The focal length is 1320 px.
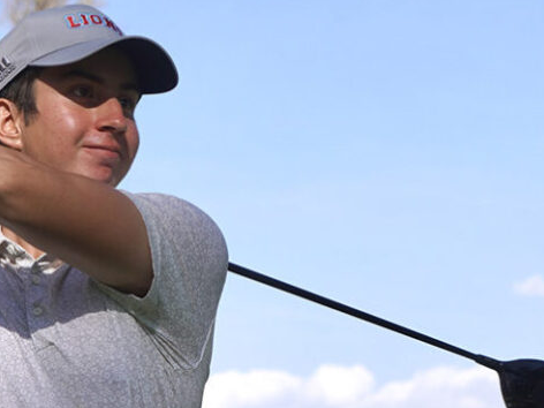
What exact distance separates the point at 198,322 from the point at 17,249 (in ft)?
1.22

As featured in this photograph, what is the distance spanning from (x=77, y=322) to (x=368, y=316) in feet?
3.20

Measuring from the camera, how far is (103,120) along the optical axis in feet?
8.66

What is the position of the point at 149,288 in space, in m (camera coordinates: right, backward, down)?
(-0.22, -2.38, 0.15)

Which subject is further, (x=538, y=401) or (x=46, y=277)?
(x=538, y=401)

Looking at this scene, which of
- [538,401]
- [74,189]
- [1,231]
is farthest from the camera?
[538,401]

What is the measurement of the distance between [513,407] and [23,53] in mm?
1719

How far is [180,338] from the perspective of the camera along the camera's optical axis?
246 centimetres

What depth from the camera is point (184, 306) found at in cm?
245

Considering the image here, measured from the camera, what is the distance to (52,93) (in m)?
2.65

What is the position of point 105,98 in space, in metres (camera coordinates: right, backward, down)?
(-0.34, -2.68, -0.21)

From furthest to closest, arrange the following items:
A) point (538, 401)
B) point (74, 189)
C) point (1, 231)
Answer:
point (538, 401) > point (1, 231) > point (74, 189)

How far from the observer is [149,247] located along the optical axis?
7.70ft

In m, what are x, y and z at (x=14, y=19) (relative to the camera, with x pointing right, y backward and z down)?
(-3.39, -17.34, -2.44)

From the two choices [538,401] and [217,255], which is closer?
[217,255]

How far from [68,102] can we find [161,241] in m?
0.43

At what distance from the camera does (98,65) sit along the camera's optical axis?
2.67 meters

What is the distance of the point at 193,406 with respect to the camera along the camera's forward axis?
8.18 feet

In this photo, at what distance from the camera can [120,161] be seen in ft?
8.79

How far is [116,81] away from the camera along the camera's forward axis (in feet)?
8.85

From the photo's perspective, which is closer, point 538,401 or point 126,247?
point 126,247

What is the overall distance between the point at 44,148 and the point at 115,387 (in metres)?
0.57

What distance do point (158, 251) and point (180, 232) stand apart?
0.10 metres
